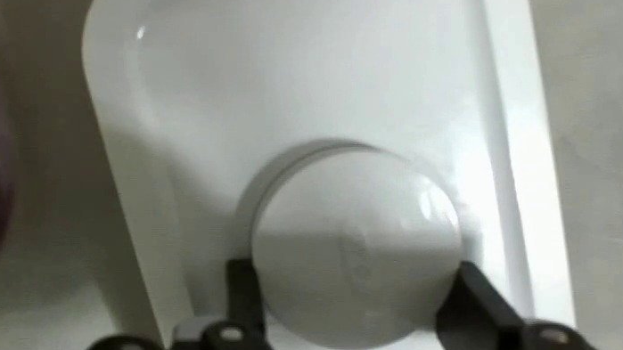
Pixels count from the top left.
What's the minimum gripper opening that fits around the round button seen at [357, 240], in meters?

0.050

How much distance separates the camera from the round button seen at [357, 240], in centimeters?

15.7

